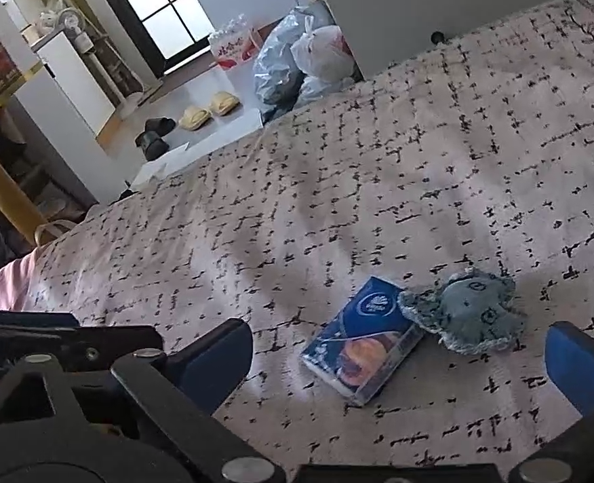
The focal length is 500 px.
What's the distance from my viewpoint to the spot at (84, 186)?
1.84 m.
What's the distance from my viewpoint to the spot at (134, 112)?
2.98 m.
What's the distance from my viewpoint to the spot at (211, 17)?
2.56 m.
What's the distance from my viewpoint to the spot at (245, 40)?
2.47 m.
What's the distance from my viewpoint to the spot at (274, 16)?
2.54 m.
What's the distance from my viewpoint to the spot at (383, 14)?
1.38 m.
